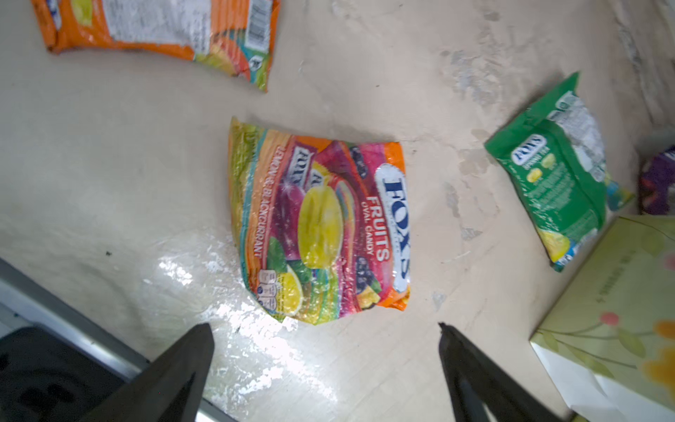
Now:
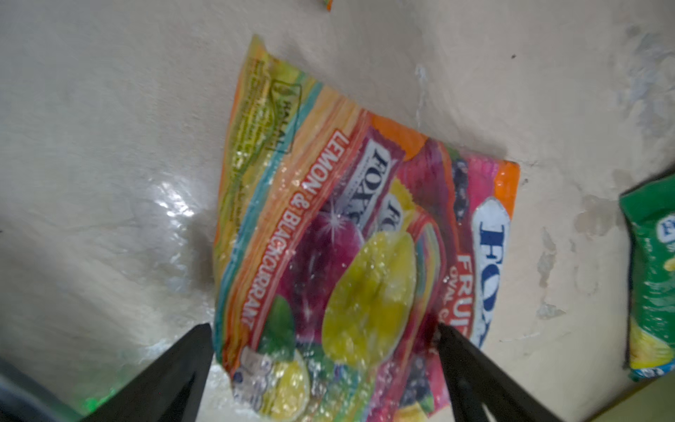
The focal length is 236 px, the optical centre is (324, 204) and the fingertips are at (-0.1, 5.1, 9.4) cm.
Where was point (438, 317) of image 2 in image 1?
[365, 230]
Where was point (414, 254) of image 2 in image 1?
[336, 196]
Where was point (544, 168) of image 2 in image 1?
[424, 141]
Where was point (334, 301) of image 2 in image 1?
[300, 230]
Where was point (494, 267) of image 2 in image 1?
[400, 203]
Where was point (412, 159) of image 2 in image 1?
[323, 151]
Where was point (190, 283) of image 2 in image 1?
[221, 263]
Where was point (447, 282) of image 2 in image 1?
[362, 210]
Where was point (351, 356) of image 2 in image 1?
[318, 261]
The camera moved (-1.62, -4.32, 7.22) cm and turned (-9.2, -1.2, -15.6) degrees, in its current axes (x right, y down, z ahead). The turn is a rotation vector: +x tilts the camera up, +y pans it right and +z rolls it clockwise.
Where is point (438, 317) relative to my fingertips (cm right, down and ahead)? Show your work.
Same point in image 1: (365, 230)
Lens distortion: small
With the camera's turn undone = (365, 230) rotated by (9.2, 1.2, 15.6) degrees = (366, 203)
Shift in y = 203 - 317 = -114 px
Pixels from centre = 203 - 204 = -1 px
Depth = (focal length · move down - pixels from centre · move ahead) / shift = (236 · (-4.32) - (-1) · 7.22) / (-114) = (-1019.52 - (-7.22)) / (-114) = -1012.3 / (-114) = 8.9 cm
Right of the camera ≈ 4.3 cm
Down from the camera ≈ 4.0 cm
Offset = (right, down, depth) - fingertips = (4.3, 4.0, 8.9) - (-0.1, 5.1, 9.4) = (4.4, -1.1, -0.5) cm
If I closed now, would that point be between the fingertips? maybe
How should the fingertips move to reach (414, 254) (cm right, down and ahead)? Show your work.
Same point in image 1: (336, 196)
Lens distortion: small
With the camera's turn undone = (336, 196) rotated by (9.2, 1.2, 15.6) degrees = (348, 162)
Shift in y = 162 - 254 = -92 px
Pixels from centre = 162 - 204 = -42 px
Depth = (focal length · move down - pixels from centre · move ahead) / shift = (236 · (-4.32) - (-42) · 7.22) / (-92) = (-1019.52 - (-303.24)) / (-92) = -716.28 / (-92) = 7.8 cm
Right of the camera ≈ 3.0 cm
Down from the camera ≈ 1.5 cm
Offset = (right, down, depth) - fingertips = (3.0, 1.5, 7.8) - (-0.1, 5.1, 9.4) = (3.1, -3.6, -1.6) cm
If I closed now, would that point be between the fingertips? no
